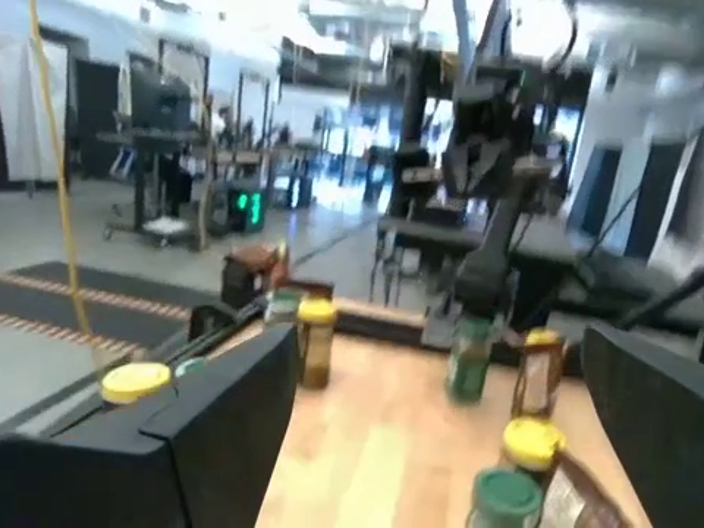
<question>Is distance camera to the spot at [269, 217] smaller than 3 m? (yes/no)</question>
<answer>no</answer>
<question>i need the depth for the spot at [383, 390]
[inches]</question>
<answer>approximately 24.7 in</answer>
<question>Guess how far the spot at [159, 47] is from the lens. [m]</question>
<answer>approximately 4.961 m</answer>
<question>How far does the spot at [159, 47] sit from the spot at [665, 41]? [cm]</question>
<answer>approximately 485.0 cm</answer>
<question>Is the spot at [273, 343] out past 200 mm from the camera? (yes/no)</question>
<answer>no</answer>
